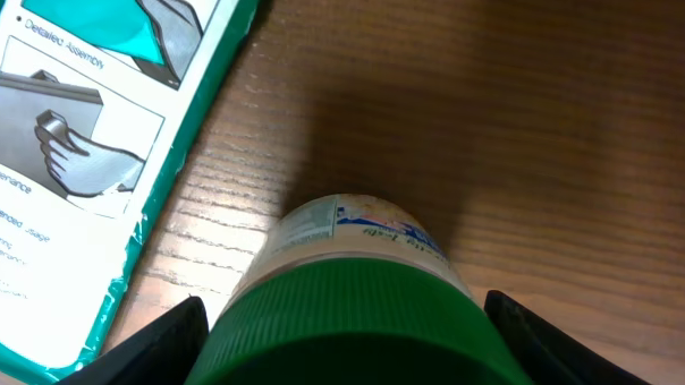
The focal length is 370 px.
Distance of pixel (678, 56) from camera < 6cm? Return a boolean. False
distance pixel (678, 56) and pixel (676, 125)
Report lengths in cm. 2.3
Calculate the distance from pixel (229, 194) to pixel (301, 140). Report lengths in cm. 3.2
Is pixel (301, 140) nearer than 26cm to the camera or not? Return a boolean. True
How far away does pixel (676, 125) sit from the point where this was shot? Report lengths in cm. 12.6
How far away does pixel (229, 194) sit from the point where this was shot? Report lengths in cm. 13.1
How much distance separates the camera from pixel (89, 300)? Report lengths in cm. 12.5
